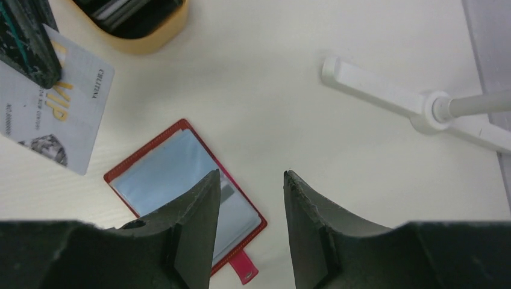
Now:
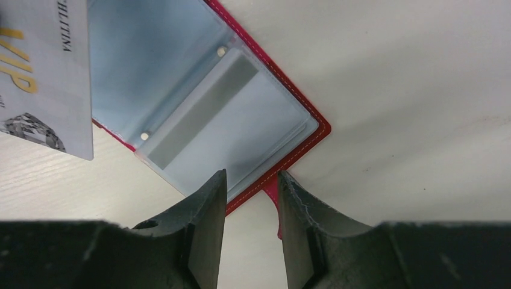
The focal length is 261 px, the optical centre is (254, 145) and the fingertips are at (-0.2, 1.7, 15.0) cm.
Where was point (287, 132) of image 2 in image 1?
[246, 224]
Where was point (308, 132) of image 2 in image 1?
[256, 225]
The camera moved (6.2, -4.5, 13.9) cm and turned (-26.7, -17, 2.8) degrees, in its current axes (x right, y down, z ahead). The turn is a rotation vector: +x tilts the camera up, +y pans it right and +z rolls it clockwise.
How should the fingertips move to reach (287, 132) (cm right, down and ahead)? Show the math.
Match in image 1: (246, 224)
Lens distortion: small
With the camera's turn undone = (246, 224) rotated by (26.7, 17, -2.8) degrees = (327, 98)
Shift in x = 327 − 287 = 40 px
Pixels from centre = 327 − 254 = 73 px
Depth = (focal length × move right − pixels from centre × move ahead) ÷ shift = (261 × 6.2 − 73 × 13.9) ÷ 40 = (1618.2 − 1014.7) ÷ 40 = 603.5 ÷ 40 = 15.1 cm
Right of the camera = (x − centre x) × depth ÷ focal length = (287 − 254) × 15.1 ÷ 261 = 1.9 cm
Down from the camera = (y − centre y) × depth ÷ focal length = (132 − 145) × 15.1 ÷ 261 = -0.8 cm
Offset = (right, down, depth) − fingertips = (1.9, -0.8, 15.1) − (-0.2, 1.7, 15.0) = (2.1, -2.5, 0.1) cm
Between the fingers? no
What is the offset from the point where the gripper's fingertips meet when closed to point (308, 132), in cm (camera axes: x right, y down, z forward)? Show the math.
Match in image 1: (256, 225)
Lens distortion: small
With the camera's turn undone = (256, 225) rotated by (26.7, 17, -2.8) degrees = (337, 98)
Shift in y = 98 − 132 = -34 px
Pixels from centre = 98 − 145 = -47 px
Depth = (focal length × move down − pixels from centre × move ahead) ÷ shift = (261 × (-4.5) − (-47) × 13.9) ÷ (-34) = (-1174.5 − (-653.3)) ÷ (-34) = -521.2 ÷ (-34) = 15.3 cm
Right of the camera = (x − centre x) × depth ÷ focal length = (308 − 254) × 15.3 ÷ 261 = 3.2 cm
Down from the camera = (y − centre y) × depth ÷ focal length = (132 − 145) × 15.3 ÷ 261 = -0.8 cm
Offset = (right, down, depth) − fingertips = (3.2, -0.8, 15.3) − (-0.2, 1.7, 15.0) = (3.4, -2.5, 0.3) cm
Between the fingers? no
